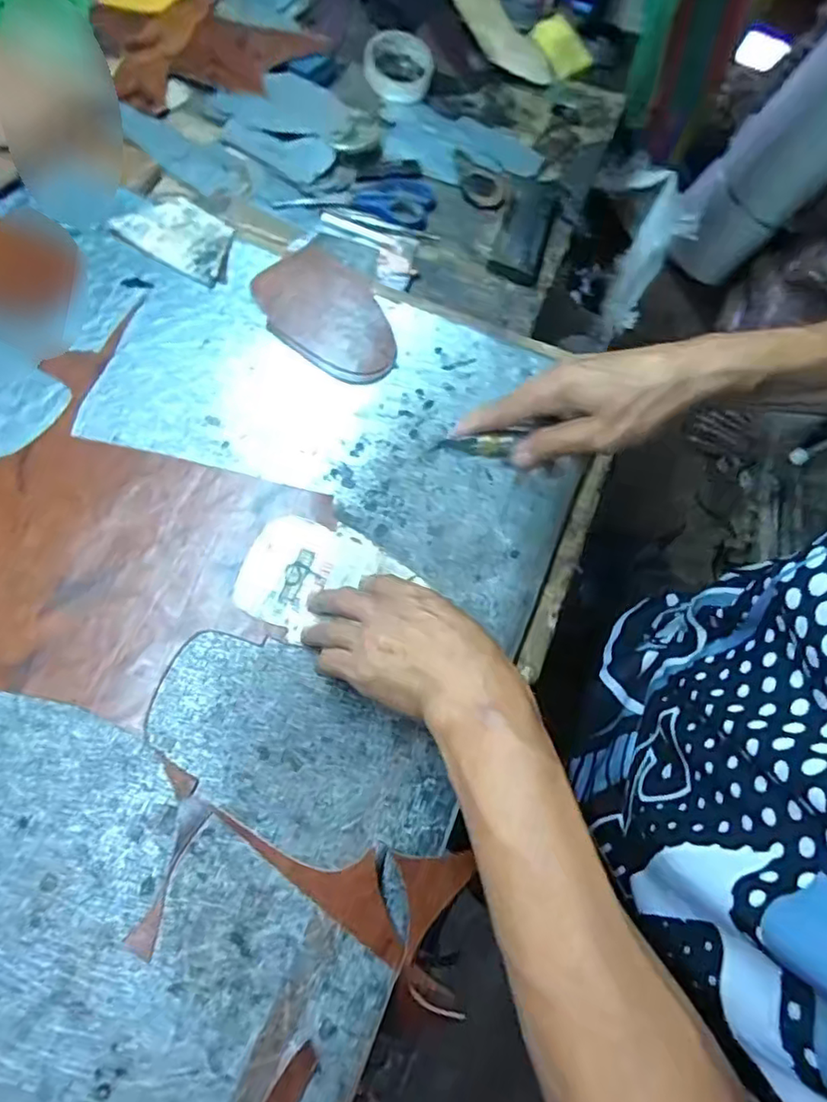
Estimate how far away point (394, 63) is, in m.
0.757
